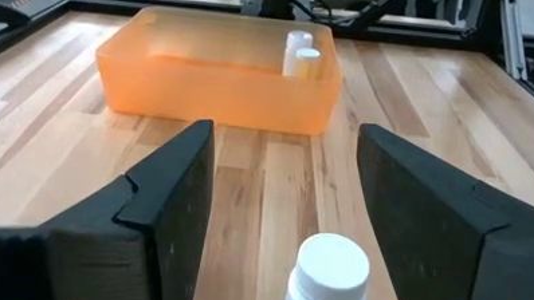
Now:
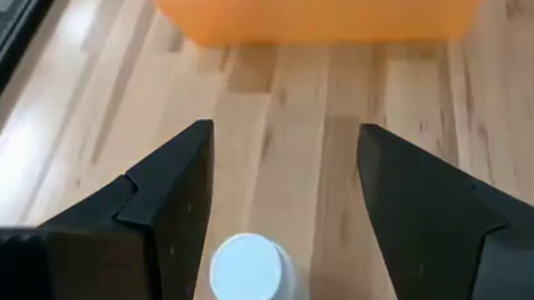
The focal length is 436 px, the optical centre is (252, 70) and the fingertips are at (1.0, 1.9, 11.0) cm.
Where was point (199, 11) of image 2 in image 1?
[135, 72]
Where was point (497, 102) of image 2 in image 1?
[342, 171]
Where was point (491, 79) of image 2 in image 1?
[339, 159]
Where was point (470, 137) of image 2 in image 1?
[324, 188]
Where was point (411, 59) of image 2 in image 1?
[285, 142]
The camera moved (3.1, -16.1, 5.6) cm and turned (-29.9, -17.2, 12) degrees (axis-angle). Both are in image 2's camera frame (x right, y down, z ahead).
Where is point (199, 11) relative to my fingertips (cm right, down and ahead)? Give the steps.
Same point in image 1: (135, 72)
Lens distortion: small
With the camera's turn undone = (135, 72) rotated by (29.9, 17.2, -12) degrees = (241, -159)
Shift in y = -159 - 11 = -170 px
Pixels from centre = -159 - 70 = -229 px
Depth = (focal length × move down - pixels from centre × move ahead) / shift = (436 × (-16.1) - (-229) × 5.6) / (-170) = (-7019.6 - (-1282.4)) / (-170) = -5737.2 / (-170) = 33.7 cm
Right of the camera = (x - centre x) × depth / focal length = (199 - 252) × 33.7 / 436 = -4.1 cm
Down from the camera = (y - centre y) × depth / focal length = (11 - 70) × 33.7 / 436 = -4.6 cm
From the fingertips = (right, down, depth) - fingertips = (-4.1, -4.6, 33.7) - (1.0, 1.9, 11.0) = (-5.1, -6.5, 22.7) cm
Would closing now pinch that exact spot? no
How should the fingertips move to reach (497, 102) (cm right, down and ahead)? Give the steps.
Same point in image 1: (342, 171)
Lens distortion: small
With the camera's turn undone = (342, 171) rotated by (29.9, 17.2, -12) degrees = (497, -105)
Shift in y = -105 - 102 = -207 px
Pixels from centre = -105 - 70 = -175 px
Depth = (focal length × move down - pixels from centre × move ahead) / shift = (436 × (-16.1) - (-175) × 5.6) / (-207) = (-7019.6 - (-980)) / (-207) = -6039.6 / (-207) = 29.2 cm
Right of the camera = (x - centre x) × depth / focal length = (497 - 252) × 29.2 / 436 = 16.4 cm
Down from the camera = (y - centre y) × depth / focal length = (102 - 70) × 29.2 / 436 = 2.1 cm
From the fingertips = (right, down, depth) - fingertips = (16.4, 2.1, 29.2) - (1.0, 1.9, 11.0) = (15.4, 0.2, 18.2) cm
Would closing now pinch that exact spot? no
